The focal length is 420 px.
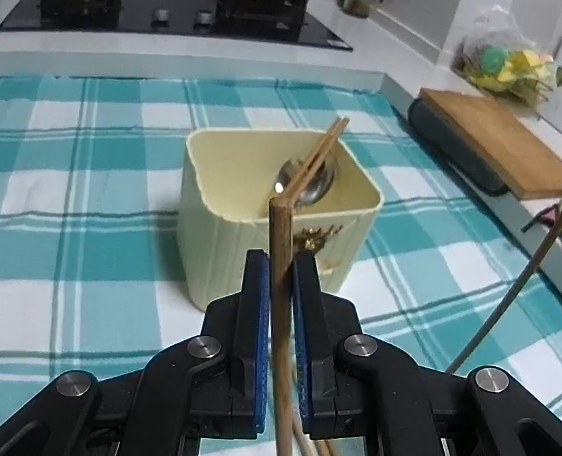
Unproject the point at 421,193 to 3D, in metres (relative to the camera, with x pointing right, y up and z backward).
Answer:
(0.212, 0.047, -0.615)

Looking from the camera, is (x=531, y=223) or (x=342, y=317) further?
(x=531, y=223)

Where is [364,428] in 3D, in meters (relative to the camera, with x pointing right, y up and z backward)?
(0.016, -0.040, -0.076)

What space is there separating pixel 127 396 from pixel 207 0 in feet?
3.50

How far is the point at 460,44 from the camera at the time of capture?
0.94 meters

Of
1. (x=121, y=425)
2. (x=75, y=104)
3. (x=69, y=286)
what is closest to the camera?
(x=121, y=425)

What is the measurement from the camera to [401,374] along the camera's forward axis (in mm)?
79

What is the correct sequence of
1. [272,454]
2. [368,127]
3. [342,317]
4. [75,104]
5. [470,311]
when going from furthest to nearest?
[368,127]
[75,104]
[470,311]
[272,454]
[342,317]

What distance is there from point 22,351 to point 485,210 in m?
0.65

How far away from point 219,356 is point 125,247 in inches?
14.26

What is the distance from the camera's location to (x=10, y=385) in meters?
0.28

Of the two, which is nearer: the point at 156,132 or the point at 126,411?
the point at 126,411

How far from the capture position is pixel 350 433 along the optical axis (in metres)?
0.08

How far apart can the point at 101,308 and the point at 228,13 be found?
30.19 inches

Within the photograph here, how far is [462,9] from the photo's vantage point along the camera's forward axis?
866mm

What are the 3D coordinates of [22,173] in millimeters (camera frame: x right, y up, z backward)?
(-315, 54, -446)

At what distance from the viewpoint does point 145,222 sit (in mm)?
449

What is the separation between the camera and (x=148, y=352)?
34.2cm

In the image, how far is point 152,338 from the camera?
35.4 centimetres

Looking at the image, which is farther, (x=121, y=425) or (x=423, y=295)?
(x=423, y=295)

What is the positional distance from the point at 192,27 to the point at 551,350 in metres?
0.83

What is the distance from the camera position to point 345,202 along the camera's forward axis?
42.0 centimetres

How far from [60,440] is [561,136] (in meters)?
1.07
